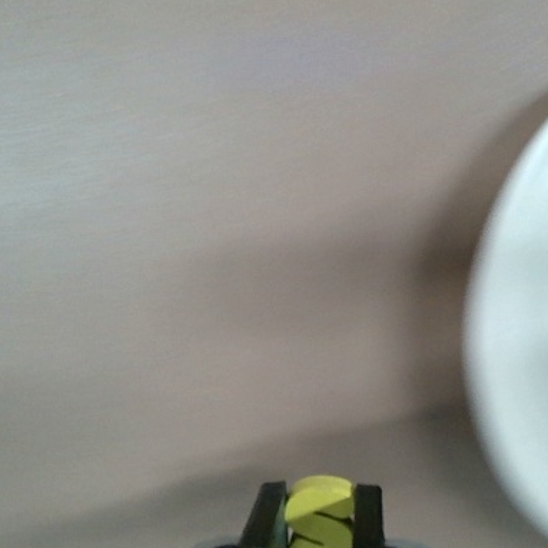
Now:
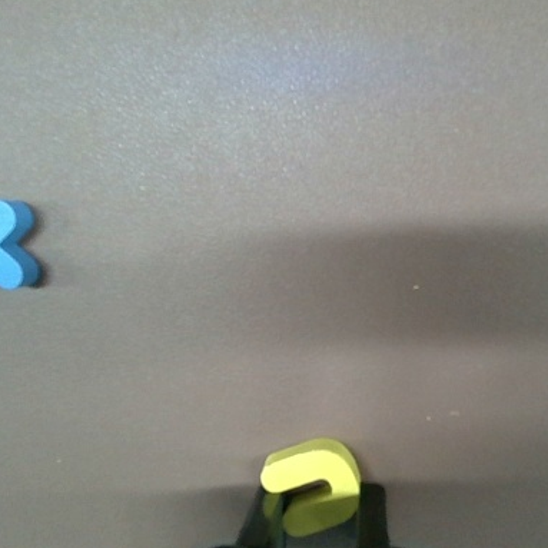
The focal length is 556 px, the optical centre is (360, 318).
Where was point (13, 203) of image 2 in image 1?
out of view
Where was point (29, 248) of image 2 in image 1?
out of view
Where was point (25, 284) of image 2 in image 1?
out of view
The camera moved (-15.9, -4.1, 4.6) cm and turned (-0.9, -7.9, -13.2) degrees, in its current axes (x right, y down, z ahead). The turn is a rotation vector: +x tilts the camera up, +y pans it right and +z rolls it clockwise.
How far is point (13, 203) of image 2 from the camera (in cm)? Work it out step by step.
In image 1: out of view, so can't triangulate
Estimated depth: about 14.0 cm
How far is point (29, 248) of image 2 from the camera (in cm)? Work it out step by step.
In image 1: out of view, so can't triangulate
Estimated depth: about 14.6 cm
